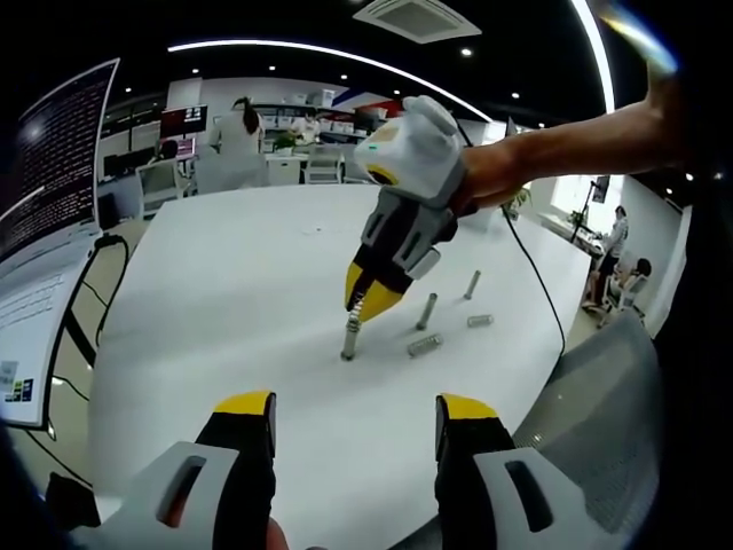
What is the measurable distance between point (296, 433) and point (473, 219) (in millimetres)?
955

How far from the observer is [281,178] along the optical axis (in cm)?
266.4

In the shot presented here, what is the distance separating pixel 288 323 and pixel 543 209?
227.28 inches

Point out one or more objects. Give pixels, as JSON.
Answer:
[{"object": "coiled wire spring", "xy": [356, 307]}]

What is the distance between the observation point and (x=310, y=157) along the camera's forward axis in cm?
270.4

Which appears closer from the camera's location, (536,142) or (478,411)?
(478,411)

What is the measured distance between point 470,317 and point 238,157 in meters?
1.35

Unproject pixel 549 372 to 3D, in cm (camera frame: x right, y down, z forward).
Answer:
(30.7, 14.1, 28.6)

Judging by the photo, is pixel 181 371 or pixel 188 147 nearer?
pixel 181 371

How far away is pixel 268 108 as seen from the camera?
13.207 ft

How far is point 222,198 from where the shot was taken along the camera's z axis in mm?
810

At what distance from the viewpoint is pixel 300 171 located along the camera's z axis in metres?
2.77

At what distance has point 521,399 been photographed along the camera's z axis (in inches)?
9.65

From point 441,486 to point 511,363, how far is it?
0.31m

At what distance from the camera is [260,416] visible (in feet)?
0.25

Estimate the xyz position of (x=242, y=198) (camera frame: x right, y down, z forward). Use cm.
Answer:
(-46.2, -34.1, 82.6)

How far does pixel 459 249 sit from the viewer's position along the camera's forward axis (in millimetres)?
657

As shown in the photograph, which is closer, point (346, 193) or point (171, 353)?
point (171, 353)
